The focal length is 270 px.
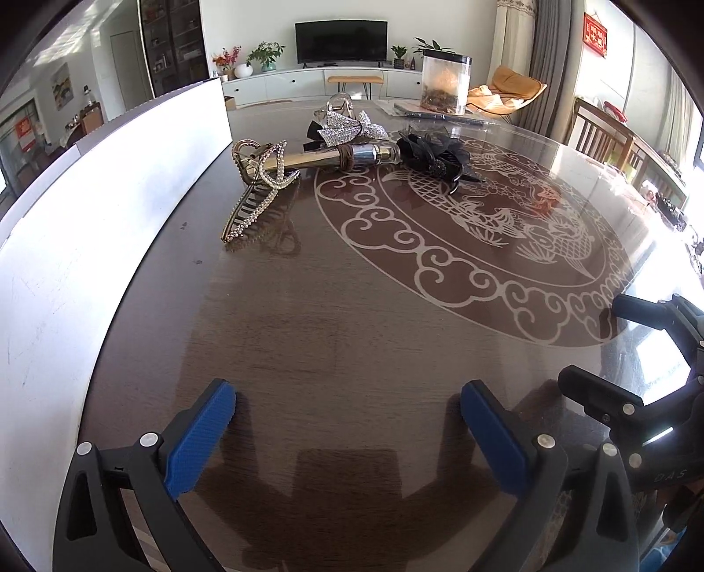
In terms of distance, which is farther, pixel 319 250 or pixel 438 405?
pixel 319 250

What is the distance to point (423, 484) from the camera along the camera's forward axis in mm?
93

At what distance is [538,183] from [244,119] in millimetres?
474

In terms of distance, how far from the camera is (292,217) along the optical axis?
192 millimetres

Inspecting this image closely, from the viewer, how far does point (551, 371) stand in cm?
11.8

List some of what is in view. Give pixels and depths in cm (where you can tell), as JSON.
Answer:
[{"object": "black fabric flower clip", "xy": [435, 154], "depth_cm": 21.1}, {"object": "white board wall", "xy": [88, 220]}]

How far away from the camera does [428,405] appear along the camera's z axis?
114mm

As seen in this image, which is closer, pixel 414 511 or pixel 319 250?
pixel 414 511

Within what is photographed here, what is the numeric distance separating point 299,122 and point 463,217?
11.80 inches

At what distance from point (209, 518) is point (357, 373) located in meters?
0.10

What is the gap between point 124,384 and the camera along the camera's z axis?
115mm

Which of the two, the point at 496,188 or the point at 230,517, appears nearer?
the point at 230,517

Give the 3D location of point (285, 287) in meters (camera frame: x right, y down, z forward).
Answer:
(-0.034, -0.011, 0.154)

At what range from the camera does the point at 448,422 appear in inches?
4.27

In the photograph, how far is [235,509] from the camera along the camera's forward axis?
8.5cm

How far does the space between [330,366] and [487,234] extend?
0.15m

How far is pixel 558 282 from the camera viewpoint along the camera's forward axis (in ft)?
0.51

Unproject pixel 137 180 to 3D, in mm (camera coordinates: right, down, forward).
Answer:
(-162, -97, 148)
